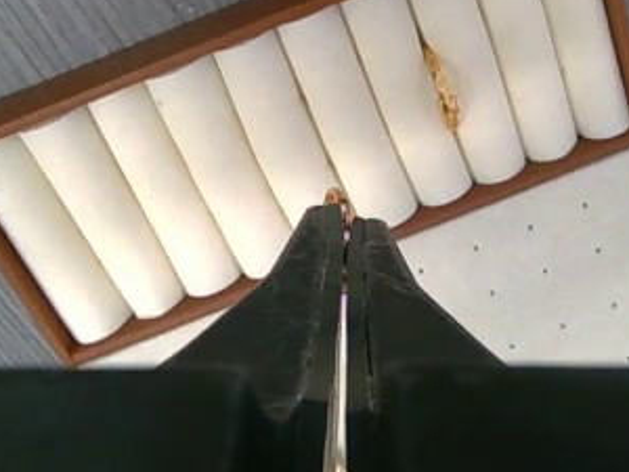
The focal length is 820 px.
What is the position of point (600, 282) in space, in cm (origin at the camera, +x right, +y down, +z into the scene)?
(7.4, 1.2, 21.1)

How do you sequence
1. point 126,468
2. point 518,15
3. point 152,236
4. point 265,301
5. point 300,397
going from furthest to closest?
point 152,236
point 518,15
point 265,301
point 300,397
point 126,468

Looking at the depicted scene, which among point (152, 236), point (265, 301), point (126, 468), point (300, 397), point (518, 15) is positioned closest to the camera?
point (126, 468)

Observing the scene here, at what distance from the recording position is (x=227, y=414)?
40mm

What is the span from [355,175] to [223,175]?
0.100 feet

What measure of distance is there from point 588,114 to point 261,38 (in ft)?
0.26

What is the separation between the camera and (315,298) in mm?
103

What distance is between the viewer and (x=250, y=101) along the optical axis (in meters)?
0.18

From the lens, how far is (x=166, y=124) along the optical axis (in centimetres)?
18.2

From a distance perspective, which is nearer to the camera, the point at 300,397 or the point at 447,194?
the point at 300,397

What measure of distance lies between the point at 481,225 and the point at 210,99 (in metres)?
0.07

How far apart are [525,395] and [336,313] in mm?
65

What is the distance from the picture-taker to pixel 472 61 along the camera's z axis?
18.1 cm

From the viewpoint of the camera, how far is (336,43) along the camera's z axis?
176 millimetres

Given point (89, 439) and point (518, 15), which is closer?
point (89, 439)

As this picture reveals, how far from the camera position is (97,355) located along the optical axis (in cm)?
21.0

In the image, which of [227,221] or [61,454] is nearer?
[61,454]

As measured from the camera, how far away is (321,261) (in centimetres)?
11.9

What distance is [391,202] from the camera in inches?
7.69

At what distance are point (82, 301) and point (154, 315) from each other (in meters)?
0.02

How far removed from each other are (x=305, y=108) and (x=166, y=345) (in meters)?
0.07

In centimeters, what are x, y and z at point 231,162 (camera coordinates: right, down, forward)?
(-1.9, -1.7, 18.8)

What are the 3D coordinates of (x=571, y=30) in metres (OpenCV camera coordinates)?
(0.058, -0.046, 0.179)
